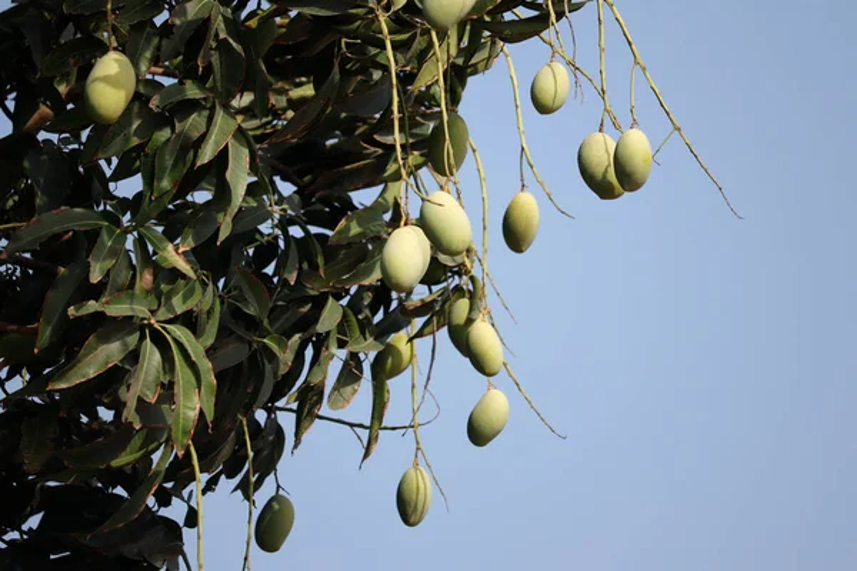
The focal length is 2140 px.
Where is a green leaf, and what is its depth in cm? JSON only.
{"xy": [183, 398], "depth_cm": 270.4}
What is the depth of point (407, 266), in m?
2.514
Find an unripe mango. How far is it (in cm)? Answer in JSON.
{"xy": [109, 87], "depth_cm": 266.5}
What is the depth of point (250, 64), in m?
2.811
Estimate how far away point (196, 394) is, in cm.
271.6
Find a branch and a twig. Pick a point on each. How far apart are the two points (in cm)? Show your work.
Branch: at (357, 424), depth ≈ 309.9 cm
Twig: at (522, 133), depth ≈ 282.3 cm
Offset across the image ≈ 46.1 cm
Depth offset = 309.9 − 282.3 = 27.6 cm
Total distance = √(offset across the image² + depth offset²) = √(46.1² + 27.6²) = 53.7 cm
